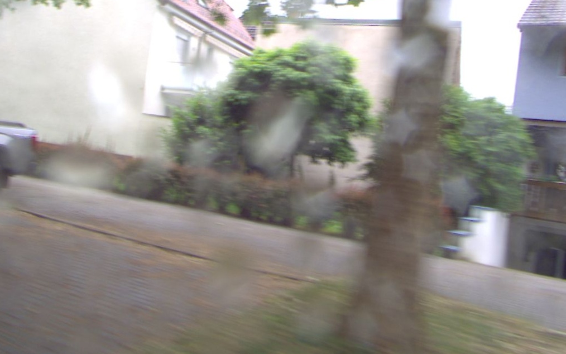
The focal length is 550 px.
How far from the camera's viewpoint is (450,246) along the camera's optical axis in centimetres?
1067

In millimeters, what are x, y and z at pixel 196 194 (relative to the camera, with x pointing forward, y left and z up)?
(12903, 2035, -394)

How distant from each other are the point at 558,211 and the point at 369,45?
7.51m

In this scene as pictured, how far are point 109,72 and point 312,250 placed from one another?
16.4m

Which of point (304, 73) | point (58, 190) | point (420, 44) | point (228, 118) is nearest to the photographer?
point (420, 44)

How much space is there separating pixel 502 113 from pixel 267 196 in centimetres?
696

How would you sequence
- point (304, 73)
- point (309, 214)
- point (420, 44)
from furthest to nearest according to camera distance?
1. point (304, 73)
2. point (309, 214)
3. point (420, 44)

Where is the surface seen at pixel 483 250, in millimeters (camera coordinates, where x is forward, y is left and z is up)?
(12705, -4488, -1581)

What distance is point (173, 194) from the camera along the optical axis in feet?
42.6

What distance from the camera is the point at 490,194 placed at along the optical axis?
550 inches

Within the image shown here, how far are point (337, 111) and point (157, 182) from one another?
488 cm

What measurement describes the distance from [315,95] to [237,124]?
305 centimetres

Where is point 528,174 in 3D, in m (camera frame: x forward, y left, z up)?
(16.60, -7.20, 0.09)

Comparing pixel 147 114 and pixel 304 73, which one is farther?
pixel 147 114

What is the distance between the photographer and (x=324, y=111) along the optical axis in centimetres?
1423

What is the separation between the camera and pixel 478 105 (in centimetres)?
1426

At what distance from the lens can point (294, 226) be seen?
11839mm

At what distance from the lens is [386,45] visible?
59.5 ft

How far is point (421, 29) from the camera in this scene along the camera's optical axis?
380 cm

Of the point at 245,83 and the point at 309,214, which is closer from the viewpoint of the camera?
the point at 309,214

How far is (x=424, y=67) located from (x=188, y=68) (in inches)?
756

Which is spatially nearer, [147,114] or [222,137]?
[222,137]

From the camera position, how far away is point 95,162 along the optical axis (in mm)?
14266
